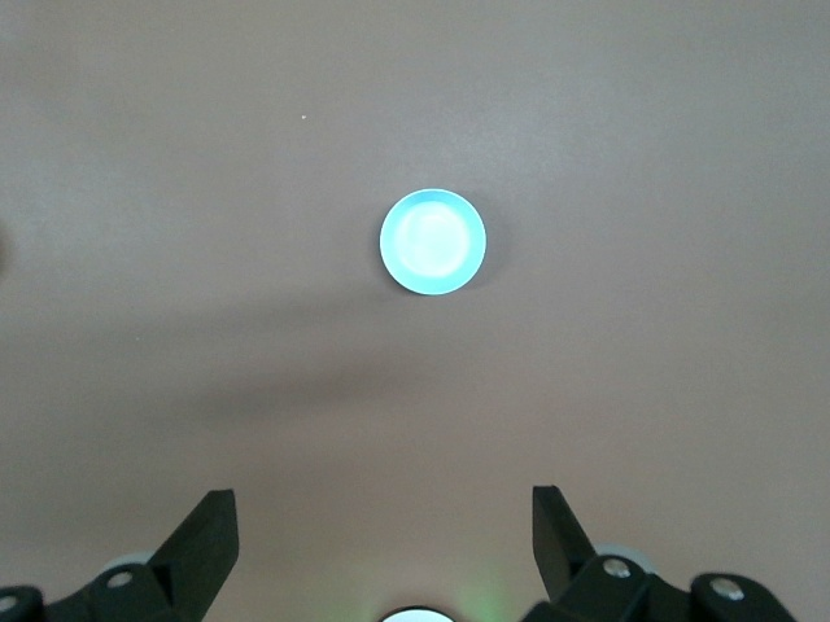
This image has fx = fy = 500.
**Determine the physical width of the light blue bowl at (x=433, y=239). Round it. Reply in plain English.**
Just about 12cm.

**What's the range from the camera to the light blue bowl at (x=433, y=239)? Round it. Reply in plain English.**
61cm, roughly.

